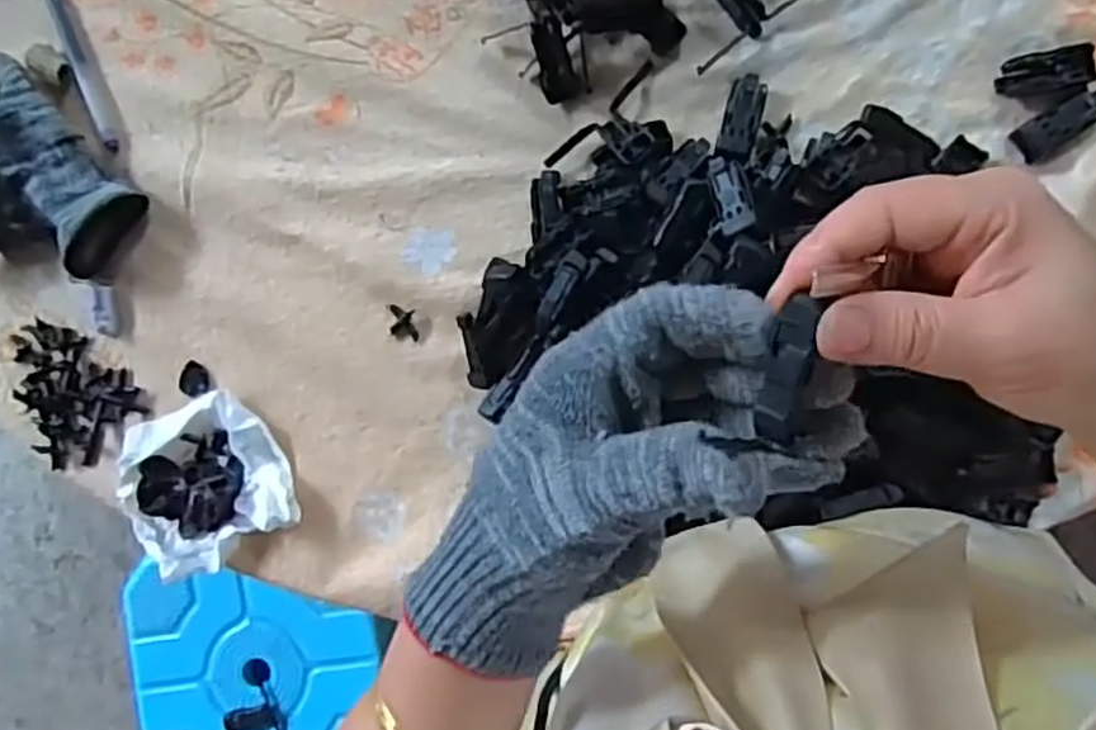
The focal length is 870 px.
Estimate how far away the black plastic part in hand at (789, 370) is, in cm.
24.5
